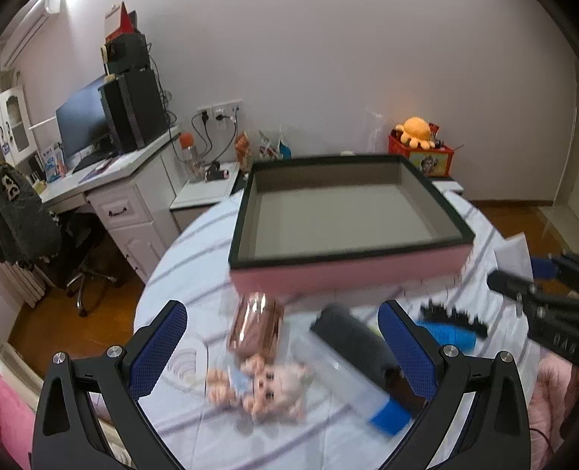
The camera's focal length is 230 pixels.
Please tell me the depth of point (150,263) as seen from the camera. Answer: 0.991 m
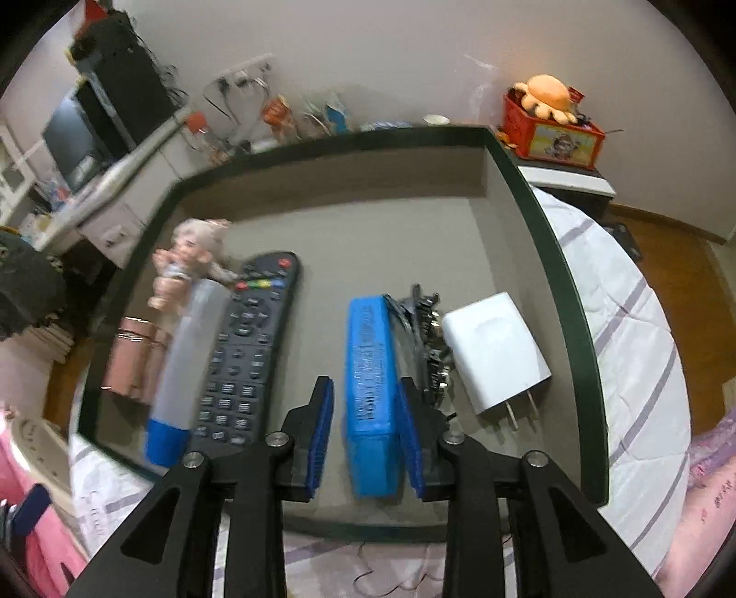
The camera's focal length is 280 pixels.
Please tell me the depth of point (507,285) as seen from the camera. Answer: 0.158 m
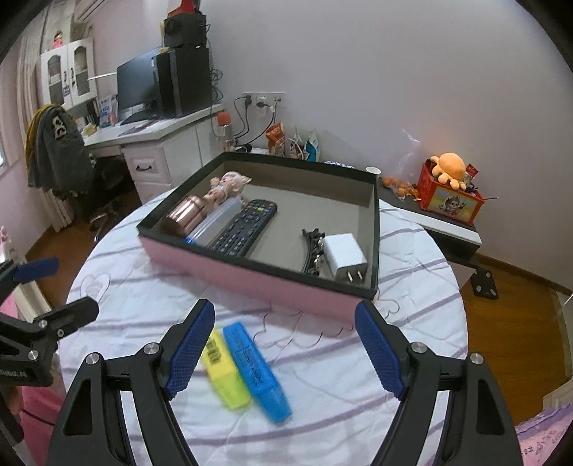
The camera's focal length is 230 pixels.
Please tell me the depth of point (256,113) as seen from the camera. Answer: 1.115 m
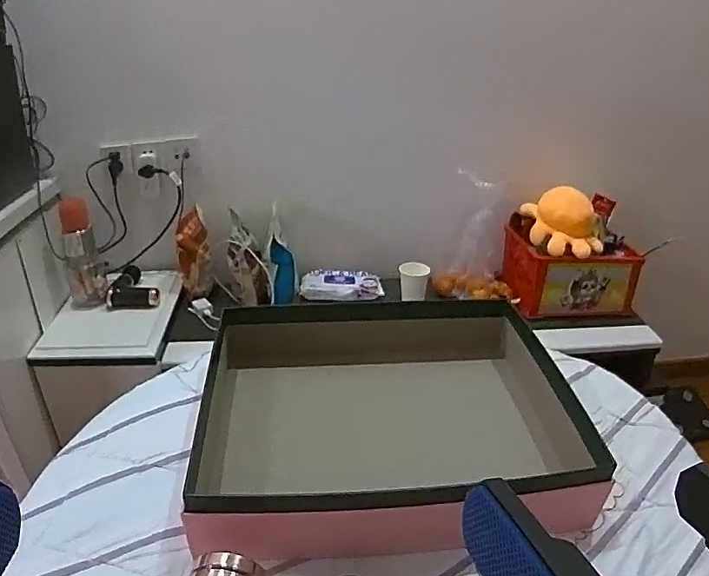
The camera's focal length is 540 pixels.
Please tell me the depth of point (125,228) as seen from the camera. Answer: 1.261 m
